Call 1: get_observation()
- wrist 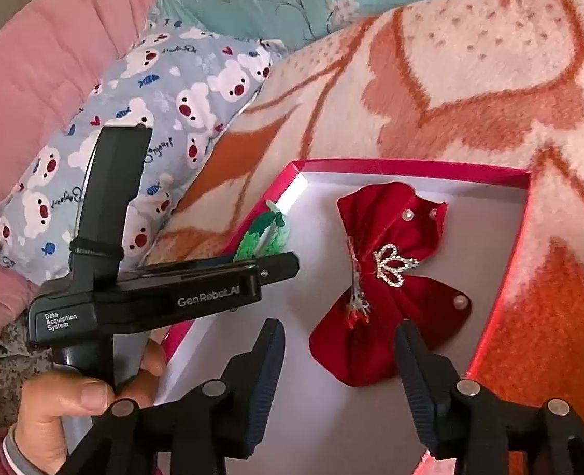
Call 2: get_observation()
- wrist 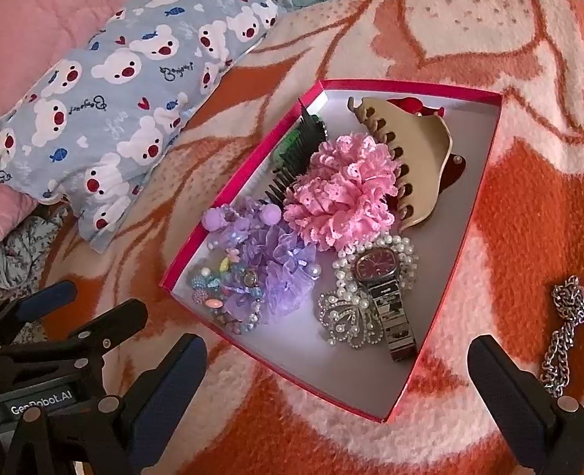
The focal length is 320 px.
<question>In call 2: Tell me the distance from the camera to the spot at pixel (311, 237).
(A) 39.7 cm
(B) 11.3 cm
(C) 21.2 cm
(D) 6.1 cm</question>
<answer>(C)</answer>
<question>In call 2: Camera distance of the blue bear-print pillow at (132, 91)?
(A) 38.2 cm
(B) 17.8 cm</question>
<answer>(A)</answer>
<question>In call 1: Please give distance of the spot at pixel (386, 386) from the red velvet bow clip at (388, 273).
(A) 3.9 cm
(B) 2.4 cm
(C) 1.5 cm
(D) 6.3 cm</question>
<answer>(D)</answer>
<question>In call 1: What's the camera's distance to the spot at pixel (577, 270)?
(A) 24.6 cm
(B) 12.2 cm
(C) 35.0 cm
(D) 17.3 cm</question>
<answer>(B)</answer>
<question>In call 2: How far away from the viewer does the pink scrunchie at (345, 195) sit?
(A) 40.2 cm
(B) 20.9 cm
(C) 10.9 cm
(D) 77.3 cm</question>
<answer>(B)</answer>
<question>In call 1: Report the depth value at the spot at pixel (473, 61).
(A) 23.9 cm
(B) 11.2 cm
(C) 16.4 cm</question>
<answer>(A)</answer>
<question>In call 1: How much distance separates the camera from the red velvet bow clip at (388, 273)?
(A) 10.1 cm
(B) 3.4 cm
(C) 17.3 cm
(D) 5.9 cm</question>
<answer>(C)</answer>
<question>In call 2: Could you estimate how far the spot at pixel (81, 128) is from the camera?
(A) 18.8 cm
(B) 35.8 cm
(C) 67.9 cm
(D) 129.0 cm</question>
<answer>(B)</answer>
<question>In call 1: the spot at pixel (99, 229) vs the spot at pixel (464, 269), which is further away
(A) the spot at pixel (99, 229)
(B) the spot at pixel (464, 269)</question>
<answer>(B)</answer>
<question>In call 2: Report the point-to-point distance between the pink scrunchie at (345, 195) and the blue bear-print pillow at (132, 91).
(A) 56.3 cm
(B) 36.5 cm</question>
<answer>(B)</answer>
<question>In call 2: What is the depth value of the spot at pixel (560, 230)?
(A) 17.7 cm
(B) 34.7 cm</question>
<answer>(A)</answer>
